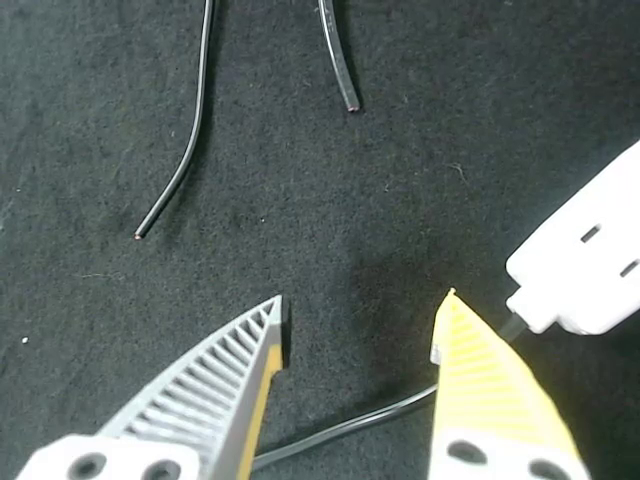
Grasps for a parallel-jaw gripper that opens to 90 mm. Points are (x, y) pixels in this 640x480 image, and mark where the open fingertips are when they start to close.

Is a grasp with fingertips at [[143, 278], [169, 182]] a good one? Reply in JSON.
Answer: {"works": false, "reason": "slips"}

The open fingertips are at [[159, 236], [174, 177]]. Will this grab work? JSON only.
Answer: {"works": false, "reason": "slips"}

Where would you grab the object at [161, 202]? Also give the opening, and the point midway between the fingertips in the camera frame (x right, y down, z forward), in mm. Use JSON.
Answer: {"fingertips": [[142, 196], [191, 217]], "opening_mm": 23, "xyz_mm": [-54, -10, 174]}

